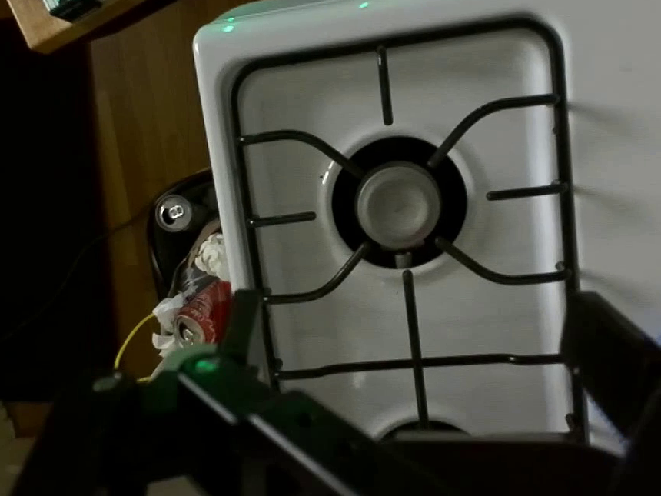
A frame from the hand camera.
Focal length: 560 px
[INFO] the spot at x=626, y=24 to the spot at x=220, y=289 dist (centimeters): 51.0
[INFO] estimated depth of the spot at x=332, y=95 (centimeters): 41.4
[INFO] greater camera distance (the spot at x=216, y=231, the spot at x=291, y=38): spot at x=216, y=231
[INFO] the spot at x=626, y=24 distance to camera (centimeters): 37.3
[INFO] the spot at x=220, y=289 distance to camera (centimeters): 70.9
[INFO] camera-to-spot at x=483, y=51 distance (centimeters): 39.4
[INFO] the spot at x=520, y=127 distance from viewpoint (centimeters): 40.3
